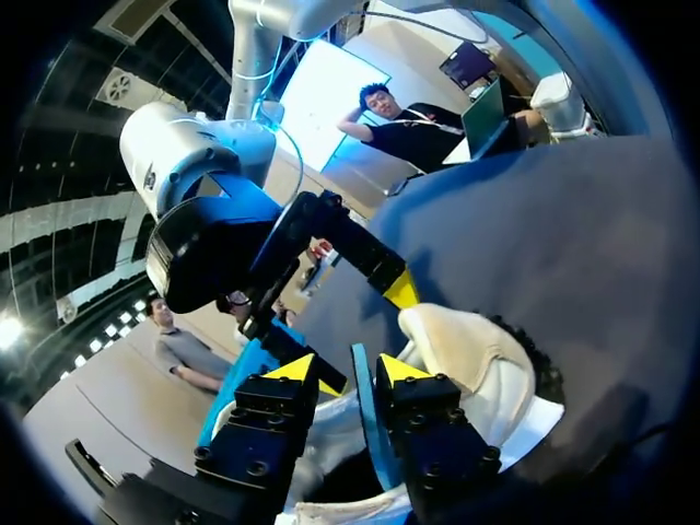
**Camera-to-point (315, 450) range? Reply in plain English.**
That's 5.2 inches.

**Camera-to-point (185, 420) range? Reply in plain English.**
That's 45.5 inches.

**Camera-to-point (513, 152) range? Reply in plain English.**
That's 11.1 inches.

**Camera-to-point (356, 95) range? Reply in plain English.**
That's 52.9 inches.

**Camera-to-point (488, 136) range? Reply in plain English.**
That's 30.1 inches.

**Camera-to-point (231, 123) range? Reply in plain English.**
That's 9.4 inches.

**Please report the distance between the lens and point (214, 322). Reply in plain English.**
Roughly 84.8 inches from the viewpoint.

